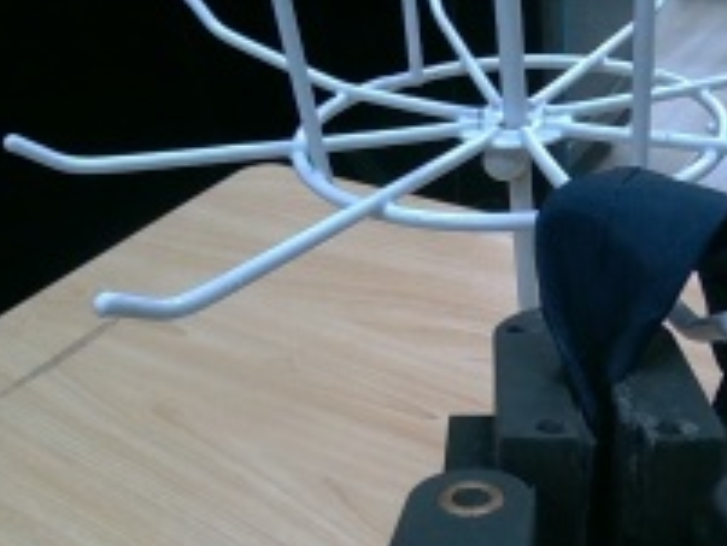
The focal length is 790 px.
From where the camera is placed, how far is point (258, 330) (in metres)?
0.484

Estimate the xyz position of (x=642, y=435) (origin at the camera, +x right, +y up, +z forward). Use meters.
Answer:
(0.027, -0.016, 0.073)

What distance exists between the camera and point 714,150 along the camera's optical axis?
6.10 inches

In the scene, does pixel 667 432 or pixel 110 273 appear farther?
pixel 110 273

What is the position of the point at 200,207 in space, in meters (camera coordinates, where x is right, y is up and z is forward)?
(-0.117, 0.047, 0.629)

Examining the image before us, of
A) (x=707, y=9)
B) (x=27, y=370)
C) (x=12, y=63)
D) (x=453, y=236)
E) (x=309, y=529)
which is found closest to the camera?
(x=309, y=529)

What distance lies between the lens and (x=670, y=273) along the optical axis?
8.6cm

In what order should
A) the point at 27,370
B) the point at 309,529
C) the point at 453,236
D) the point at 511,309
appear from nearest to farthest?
the point at 309,529
the point at 511,309
the point at 27,370
the point at 453,236

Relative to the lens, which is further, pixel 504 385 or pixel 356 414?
pixel 356 414

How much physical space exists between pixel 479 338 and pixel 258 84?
1.026m

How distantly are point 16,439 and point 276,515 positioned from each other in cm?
16.1

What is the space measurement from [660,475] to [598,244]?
0.096 feet

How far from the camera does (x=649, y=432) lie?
0.073m

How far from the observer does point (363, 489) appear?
1.195 feet

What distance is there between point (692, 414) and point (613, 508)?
13 millimetres

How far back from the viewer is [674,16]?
2793mm

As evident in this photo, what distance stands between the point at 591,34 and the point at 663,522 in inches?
69.31

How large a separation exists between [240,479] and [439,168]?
0.263 meters

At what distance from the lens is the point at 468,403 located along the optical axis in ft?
1.308

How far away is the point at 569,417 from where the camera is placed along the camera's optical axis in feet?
0.261

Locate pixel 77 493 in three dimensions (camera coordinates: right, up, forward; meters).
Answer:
(-0.134, -0.107, 0.401)

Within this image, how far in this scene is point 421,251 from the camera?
527 millimetres

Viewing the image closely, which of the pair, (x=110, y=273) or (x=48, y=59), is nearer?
(x=110, y=273)
